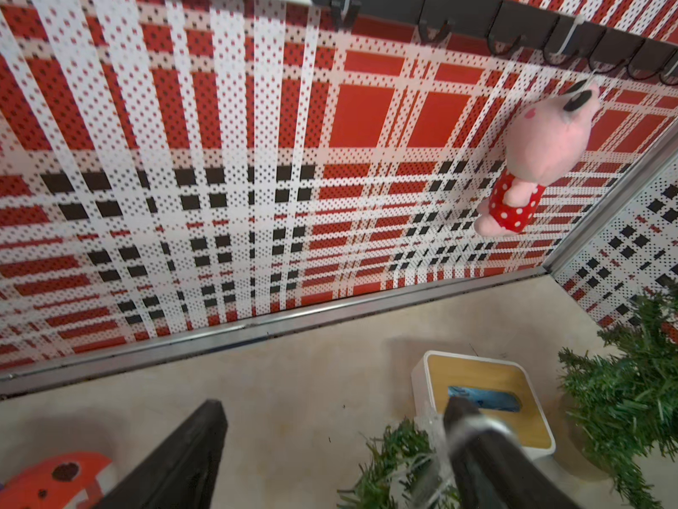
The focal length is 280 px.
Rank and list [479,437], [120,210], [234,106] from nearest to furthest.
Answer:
[479,437] < [234,106] < [120,210]

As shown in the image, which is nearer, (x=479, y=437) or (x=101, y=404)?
(x=479, y=437)

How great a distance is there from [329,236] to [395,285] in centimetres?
25.5

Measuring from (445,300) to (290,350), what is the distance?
1.158ft

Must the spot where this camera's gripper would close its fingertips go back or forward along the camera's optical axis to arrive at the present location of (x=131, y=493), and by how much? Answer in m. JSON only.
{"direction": "back", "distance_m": 0.035}

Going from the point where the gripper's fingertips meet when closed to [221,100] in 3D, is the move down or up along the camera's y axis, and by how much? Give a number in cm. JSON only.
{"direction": "up", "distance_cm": 18.7}

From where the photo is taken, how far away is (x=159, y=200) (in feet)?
1.044

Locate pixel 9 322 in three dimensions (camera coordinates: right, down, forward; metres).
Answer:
(-0.417, 0.081, 0.354)

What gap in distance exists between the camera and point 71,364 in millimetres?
421

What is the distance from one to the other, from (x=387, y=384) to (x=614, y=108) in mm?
573

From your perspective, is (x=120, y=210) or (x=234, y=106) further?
(x=120, y=210)

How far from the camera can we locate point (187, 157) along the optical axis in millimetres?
295

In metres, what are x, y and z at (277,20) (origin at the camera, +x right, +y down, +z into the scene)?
(-0.052, -0.186, 0.241)

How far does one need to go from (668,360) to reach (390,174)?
1.221 ft

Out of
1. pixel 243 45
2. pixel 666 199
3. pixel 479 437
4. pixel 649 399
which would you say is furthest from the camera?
pixel 666 199

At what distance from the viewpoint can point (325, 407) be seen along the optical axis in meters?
0.439

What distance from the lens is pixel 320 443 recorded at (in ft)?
1.333

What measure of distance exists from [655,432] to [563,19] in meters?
0.448

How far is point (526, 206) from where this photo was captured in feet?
1.348

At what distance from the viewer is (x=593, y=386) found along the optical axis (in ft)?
1.195

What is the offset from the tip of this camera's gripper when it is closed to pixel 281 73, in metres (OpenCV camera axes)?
(-0.053, -0.212, 0.175)

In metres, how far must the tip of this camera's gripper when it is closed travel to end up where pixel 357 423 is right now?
0.387

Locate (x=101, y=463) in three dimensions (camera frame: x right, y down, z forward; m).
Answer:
(-0.255, 0.209, 0.303)

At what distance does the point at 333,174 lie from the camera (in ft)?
1.258

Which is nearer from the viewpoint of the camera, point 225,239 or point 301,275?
point 225,239

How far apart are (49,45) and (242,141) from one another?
15.1cm

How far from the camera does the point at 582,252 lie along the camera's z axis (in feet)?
2.493
